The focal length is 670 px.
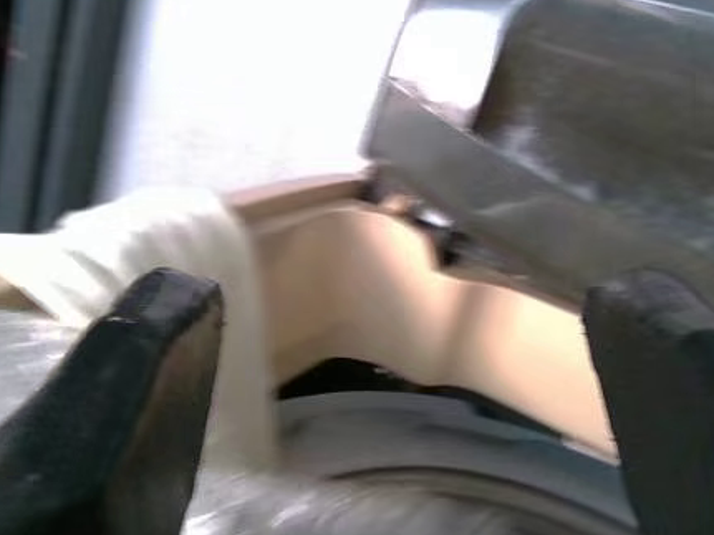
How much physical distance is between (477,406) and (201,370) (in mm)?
326

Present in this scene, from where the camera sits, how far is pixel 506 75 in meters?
0.35

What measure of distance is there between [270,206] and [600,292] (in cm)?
25.2

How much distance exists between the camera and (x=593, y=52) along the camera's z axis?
33.9 centimetres

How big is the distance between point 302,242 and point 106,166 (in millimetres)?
369

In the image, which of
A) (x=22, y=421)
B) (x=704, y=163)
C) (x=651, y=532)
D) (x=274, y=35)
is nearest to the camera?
(x=22, y=421)

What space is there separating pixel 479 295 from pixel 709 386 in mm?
298

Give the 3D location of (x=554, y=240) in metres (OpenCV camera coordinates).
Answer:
(0.100, -0.014, 0.342)

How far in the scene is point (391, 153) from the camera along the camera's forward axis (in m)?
0.37

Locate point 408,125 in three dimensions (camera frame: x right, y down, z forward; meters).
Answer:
(0.028, -0.078, 0.368)

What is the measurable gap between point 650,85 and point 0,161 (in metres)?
0.57

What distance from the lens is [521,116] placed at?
35.1cm

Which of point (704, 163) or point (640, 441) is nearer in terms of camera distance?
point (640, 441)

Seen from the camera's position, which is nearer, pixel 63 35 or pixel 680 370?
pixel 680 370

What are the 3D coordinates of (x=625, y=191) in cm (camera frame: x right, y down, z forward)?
(13.2, -3.8, 33.1)

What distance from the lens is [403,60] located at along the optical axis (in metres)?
0.38

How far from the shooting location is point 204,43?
1.932ft

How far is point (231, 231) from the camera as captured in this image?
0.941 ft

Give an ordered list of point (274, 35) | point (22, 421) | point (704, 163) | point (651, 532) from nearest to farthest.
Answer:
point (22, 421) < point (651, 532) < point (704, 163) < point (274, 35)

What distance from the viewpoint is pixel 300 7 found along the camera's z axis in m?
0.55

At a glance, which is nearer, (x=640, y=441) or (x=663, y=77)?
(x=640, y=441)

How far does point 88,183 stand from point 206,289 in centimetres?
63.1

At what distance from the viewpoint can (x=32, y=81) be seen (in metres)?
0.61
